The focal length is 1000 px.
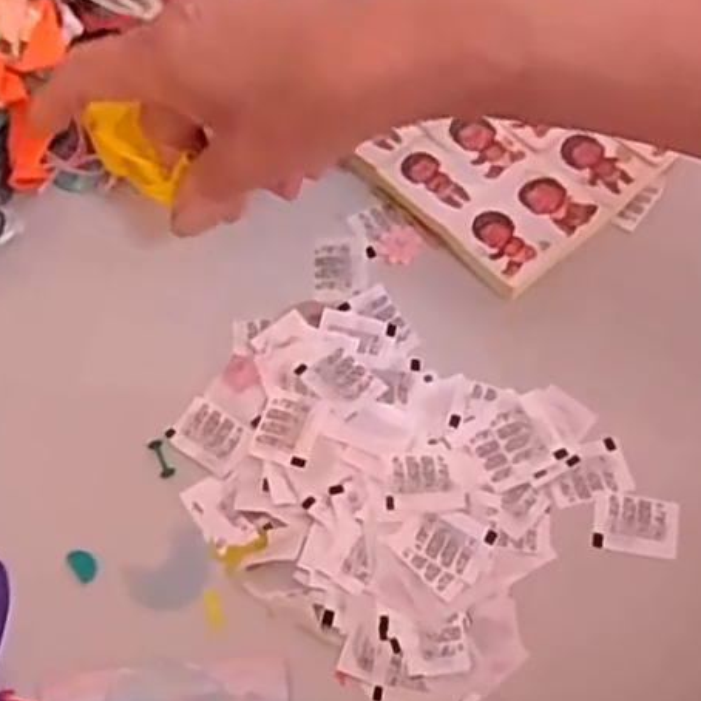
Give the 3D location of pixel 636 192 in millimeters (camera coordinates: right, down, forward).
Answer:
(123, -66, 446)

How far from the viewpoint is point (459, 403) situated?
0.40 metres

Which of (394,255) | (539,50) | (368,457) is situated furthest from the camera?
(394,255)

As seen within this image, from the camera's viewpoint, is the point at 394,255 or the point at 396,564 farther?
the point at 394,255

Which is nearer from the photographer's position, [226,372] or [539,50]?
[539,50]

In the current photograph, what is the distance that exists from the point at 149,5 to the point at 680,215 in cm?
25.0

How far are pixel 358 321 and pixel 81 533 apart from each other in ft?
0.46

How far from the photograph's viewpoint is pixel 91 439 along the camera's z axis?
39.0 cm

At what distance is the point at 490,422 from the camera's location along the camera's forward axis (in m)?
0.40

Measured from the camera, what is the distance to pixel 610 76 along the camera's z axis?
335mm

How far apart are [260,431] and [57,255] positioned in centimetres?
12.3

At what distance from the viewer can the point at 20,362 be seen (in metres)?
0.41

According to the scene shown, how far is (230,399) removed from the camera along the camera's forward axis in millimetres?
397

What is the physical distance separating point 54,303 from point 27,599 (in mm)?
128

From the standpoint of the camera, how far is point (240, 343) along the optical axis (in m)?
0.41

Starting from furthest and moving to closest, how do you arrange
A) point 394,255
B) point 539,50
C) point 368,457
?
point 394,255 > point 368,457 > point 539,50

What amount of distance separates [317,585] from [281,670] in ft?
0.11

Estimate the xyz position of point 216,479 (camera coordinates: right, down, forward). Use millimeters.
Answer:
(-52, 51, 382)

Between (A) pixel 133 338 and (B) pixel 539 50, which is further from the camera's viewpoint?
(A) pixel 133 338

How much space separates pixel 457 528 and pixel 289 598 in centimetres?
6.8

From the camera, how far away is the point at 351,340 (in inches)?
16.13

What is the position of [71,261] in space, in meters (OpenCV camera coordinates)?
(-0.119, -0.036, 0.430)

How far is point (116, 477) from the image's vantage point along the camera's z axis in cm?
38.2
